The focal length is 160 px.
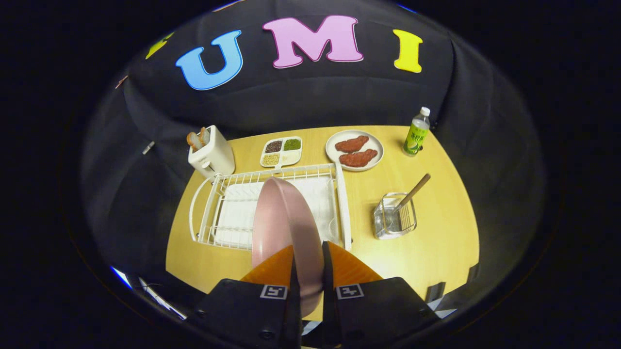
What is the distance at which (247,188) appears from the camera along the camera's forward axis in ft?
1.604

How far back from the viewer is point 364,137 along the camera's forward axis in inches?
21.87

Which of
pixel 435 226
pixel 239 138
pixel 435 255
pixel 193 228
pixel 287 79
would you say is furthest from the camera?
pixel 239 138

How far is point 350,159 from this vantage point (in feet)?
1.642

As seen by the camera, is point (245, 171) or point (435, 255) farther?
point (245, 171)

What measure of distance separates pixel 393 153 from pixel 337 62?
0.456 metres

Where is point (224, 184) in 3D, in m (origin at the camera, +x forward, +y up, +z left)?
(0.518, -0.015, 0.326)

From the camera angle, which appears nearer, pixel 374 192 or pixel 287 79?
pixel 374 192

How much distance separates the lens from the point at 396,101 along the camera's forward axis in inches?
23.13

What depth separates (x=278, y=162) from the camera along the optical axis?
0.550 m

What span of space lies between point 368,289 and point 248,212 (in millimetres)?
437

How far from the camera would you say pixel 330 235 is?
14.49 inches

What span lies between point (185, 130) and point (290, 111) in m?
0.598

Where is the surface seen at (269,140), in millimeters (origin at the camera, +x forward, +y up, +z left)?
(658, 204, 195)

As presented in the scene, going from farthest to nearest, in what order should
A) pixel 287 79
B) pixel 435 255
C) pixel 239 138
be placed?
pixel 239 138 → pixel 287 79 → pixel 435 255

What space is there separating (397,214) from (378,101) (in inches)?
22.33

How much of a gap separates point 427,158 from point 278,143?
0.596 meters

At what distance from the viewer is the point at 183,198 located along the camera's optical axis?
1.731 feet

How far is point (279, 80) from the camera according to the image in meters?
0.490

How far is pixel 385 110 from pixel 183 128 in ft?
3.461

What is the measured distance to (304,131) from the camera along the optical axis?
66.5 cm

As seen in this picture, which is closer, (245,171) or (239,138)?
(245,171)

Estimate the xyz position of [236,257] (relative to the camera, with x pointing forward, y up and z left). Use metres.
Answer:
(0.358, -0.245, 0.215)
